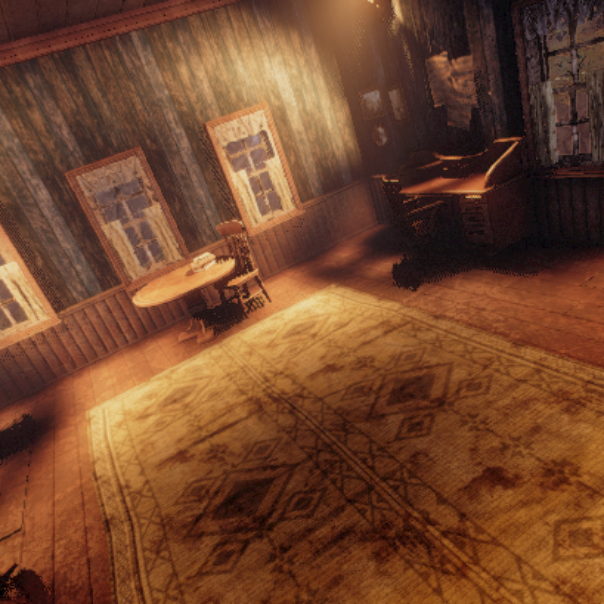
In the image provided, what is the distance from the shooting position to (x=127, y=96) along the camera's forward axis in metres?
6.59

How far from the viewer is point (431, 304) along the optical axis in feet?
16.7

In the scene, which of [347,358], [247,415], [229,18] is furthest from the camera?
[229,18]

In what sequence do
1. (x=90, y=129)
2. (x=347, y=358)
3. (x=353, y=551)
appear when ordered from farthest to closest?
1. (x=90, y=129)
2. (x=347, y=358)
3. (x=353, y=551)

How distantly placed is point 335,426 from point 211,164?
4.94 m

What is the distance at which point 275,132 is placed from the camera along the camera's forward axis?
7474 mm

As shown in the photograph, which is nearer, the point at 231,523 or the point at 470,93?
the point at 231,523

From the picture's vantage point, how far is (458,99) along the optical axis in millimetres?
5976

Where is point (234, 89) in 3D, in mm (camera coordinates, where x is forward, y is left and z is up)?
(7176, 975, 3047)

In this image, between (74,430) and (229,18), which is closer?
(74,430)

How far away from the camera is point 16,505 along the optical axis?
4.14m

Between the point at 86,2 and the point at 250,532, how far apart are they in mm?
5751

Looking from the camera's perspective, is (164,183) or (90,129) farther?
(164,183)

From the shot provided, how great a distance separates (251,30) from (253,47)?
0.22m

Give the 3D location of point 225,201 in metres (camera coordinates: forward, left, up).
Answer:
(7.41, 1.16, 1.50)

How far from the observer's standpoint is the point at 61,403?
19.6ft

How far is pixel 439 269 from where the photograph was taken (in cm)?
588

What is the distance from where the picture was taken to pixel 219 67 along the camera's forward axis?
23.1ft

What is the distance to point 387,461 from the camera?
3.09 m

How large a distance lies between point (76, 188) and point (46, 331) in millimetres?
1988

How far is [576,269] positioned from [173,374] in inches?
177

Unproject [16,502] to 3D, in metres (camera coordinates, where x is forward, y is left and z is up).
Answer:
(4.19, 2.57, -1.83)

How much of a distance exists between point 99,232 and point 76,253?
433 mm
